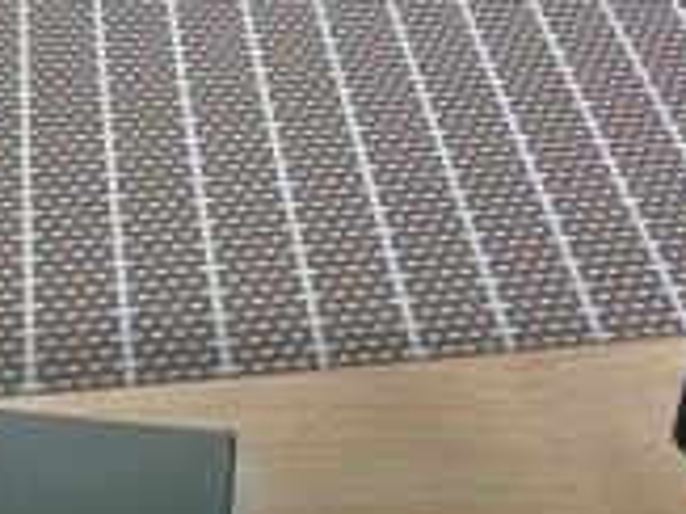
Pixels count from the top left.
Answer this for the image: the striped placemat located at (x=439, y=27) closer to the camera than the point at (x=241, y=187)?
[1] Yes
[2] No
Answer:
2
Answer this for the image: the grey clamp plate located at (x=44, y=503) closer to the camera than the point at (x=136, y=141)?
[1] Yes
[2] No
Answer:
1
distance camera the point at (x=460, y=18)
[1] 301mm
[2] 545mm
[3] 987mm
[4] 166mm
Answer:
4
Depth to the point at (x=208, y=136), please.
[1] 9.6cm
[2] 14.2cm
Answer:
2
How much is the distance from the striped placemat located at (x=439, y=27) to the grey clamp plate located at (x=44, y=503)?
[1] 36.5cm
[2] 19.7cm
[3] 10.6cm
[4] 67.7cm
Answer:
3
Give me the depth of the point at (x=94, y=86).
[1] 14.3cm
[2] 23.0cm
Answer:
1
